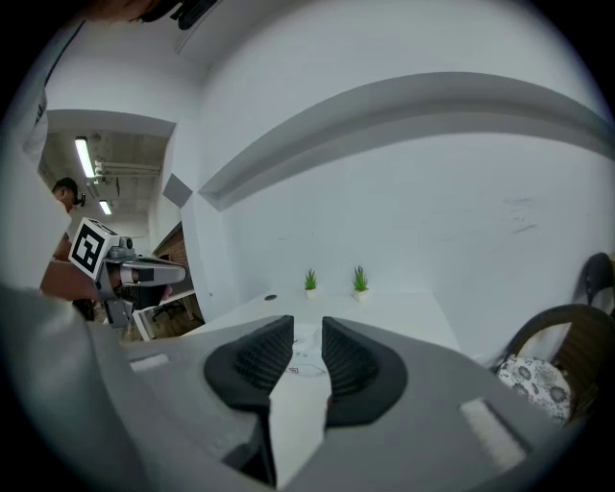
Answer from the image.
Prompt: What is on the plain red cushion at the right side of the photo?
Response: The cushion isn't red; it's white with a dark flower-like pattern.

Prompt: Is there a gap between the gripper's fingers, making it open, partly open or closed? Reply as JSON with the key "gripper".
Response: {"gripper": "partly open"}

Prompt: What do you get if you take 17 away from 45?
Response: Taking 17 away from 45 leaves 28.

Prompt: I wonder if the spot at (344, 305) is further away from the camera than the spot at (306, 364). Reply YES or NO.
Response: YES

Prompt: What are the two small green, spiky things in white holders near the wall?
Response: Small potted plants

